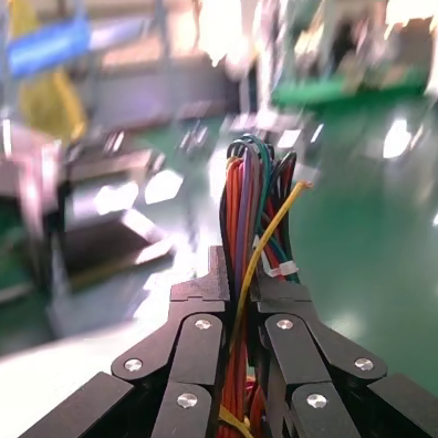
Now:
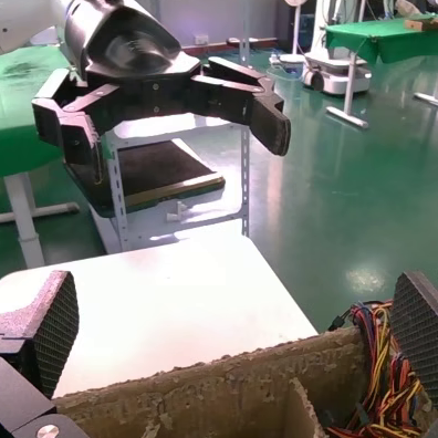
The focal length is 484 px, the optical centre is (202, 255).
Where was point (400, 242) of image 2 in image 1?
[366, 295]
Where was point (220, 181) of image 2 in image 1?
[169, 252]
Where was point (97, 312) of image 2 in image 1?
[14, 422]
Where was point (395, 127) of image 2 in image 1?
[348, 180]
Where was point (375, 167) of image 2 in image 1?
[332, 221]
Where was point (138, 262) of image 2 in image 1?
[66, 355]
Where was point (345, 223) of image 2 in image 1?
[308, 282]
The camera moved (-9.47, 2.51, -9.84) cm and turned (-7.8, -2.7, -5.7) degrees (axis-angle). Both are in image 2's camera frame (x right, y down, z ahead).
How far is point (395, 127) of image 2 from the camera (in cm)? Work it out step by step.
Same point in image 1: (348, 180)
Lens distortion: small
Corrected for the turn = (348, 180) rotated by (7.8, 2.7, 5.7) degrees = (388, 126)
Shift in x = 388 - 395 = -7 px, too small to triangulate
Depth ≈ 347.6 cm
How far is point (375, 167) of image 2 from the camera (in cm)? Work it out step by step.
Same point in image 1: (332, 221)
Lens distortion: small
Corrected for the turn = (332, 221) rotated by (7.8, 2.7, 5.7) degrees = (365, 168)
Shift in x = 365 - 375 = -10 px
Pixels from centre = 365 - 202 = 163 px
Depth = (focal length * move right - pixels from centre * move ahead) / shift = (484 * (-9.47) - 163 * (-9.84)) / (-10) = (-4583.48 - (-1603.92)) / (-10) = -2979.56 / (-10) = 298.0 cm
